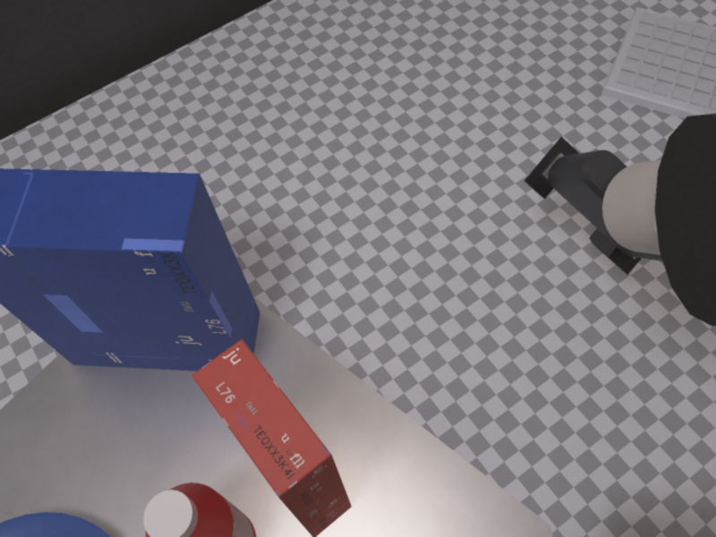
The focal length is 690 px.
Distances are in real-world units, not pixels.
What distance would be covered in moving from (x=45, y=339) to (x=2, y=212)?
16.3 centimetres

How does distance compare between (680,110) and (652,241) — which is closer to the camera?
(652,241)

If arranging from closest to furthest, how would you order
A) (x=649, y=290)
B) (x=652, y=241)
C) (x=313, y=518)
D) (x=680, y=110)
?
(x=652, y=241), (x=313, y=518), (x=649, y=290), (x=680, y=110)

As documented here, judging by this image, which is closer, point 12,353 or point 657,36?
point 12,353

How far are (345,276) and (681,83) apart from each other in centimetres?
40.5

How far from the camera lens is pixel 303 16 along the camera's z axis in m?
0.822

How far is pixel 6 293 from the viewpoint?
49.4cm

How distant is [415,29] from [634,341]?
0.429 metres

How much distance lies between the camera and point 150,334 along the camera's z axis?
1.784 ft

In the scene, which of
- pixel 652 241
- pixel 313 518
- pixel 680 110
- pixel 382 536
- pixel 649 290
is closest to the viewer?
pixel 652 241

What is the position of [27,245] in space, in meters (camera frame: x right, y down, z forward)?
(-0.205, -0.014, 0.430)

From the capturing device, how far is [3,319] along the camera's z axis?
0.652 meters

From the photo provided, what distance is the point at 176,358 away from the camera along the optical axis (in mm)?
589

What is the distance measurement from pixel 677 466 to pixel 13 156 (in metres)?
0.713

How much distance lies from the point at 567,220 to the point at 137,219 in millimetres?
413

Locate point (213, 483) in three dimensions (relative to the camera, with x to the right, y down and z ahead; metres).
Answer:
(-0.119, 0.177, 0.567)

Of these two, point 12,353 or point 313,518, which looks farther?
point 12,353

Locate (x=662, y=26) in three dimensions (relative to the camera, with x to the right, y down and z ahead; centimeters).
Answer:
(33.4, -26.5, 75.7)

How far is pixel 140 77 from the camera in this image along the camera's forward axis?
31.13 inches

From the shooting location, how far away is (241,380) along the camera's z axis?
423mm

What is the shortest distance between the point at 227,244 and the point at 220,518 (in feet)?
0.638

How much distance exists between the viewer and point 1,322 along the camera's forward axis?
0.650 meters

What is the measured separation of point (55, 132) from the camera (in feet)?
2.488
